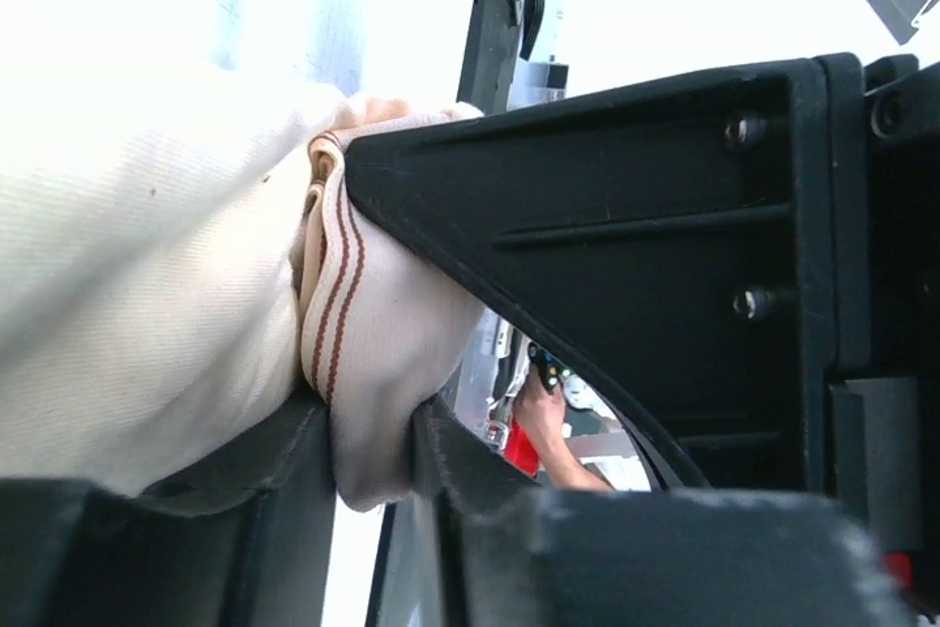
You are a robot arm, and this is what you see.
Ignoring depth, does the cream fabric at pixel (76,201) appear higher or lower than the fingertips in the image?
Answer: Higher.
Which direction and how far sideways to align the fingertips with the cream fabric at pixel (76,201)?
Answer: 0.030 m left.
